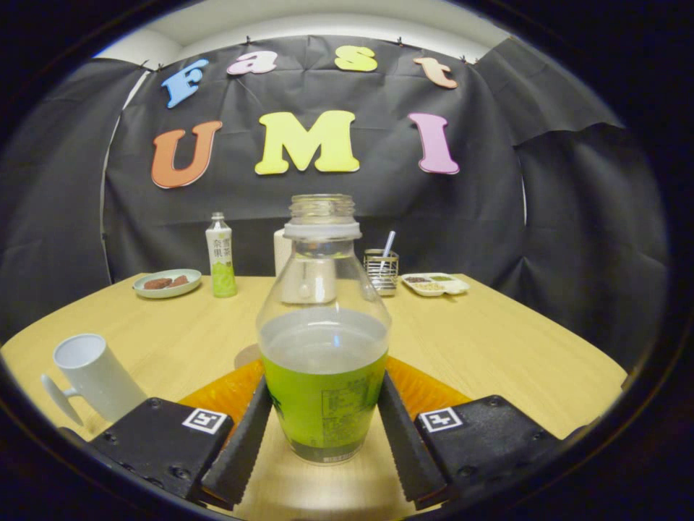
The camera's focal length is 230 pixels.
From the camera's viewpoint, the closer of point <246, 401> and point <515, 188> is point <246, 401>.
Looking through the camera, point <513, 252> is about 30.2 in away.
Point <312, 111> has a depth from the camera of 26.3 in.
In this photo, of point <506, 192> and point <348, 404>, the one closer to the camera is point <348, 404>.
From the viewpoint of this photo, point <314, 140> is 26.9 in away.
